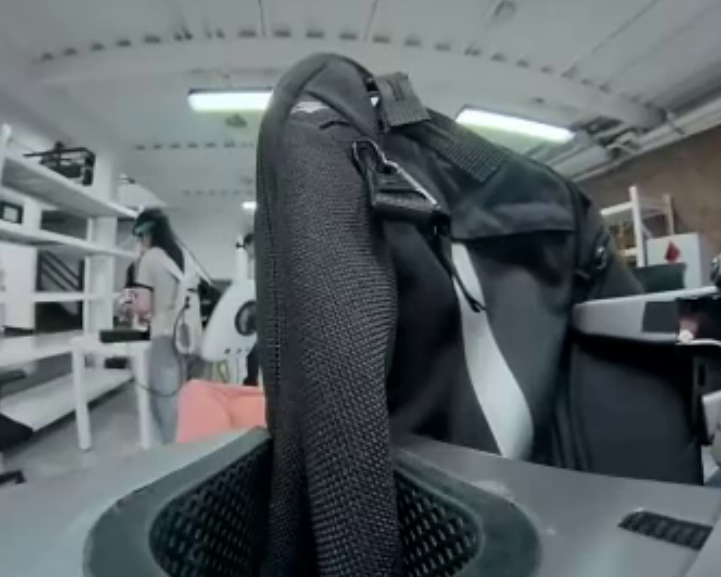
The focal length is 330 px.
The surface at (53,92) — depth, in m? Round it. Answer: 1.8 m
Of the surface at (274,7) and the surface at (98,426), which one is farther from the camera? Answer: The surface at (98,426)
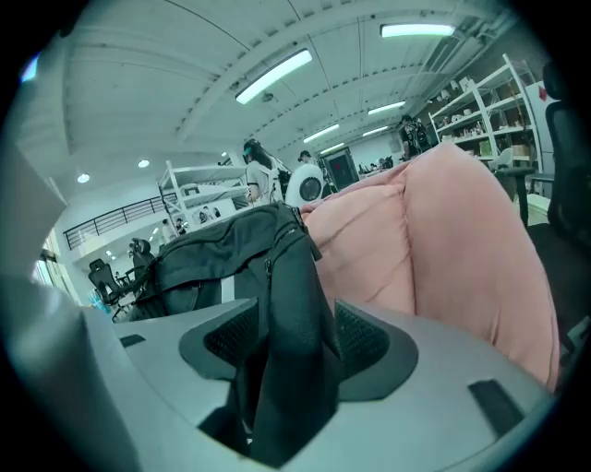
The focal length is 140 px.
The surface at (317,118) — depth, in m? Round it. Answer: 3.4 m
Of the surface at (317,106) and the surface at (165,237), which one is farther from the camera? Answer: The surface at (165,237)
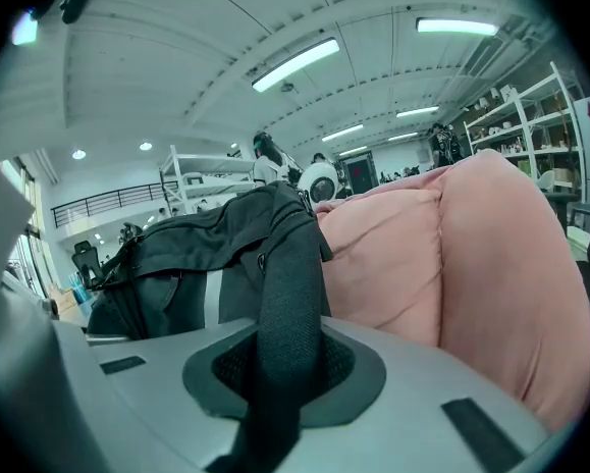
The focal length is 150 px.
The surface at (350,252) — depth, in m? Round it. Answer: 0.2 m
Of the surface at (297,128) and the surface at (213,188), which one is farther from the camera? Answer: The surface at (297,128)
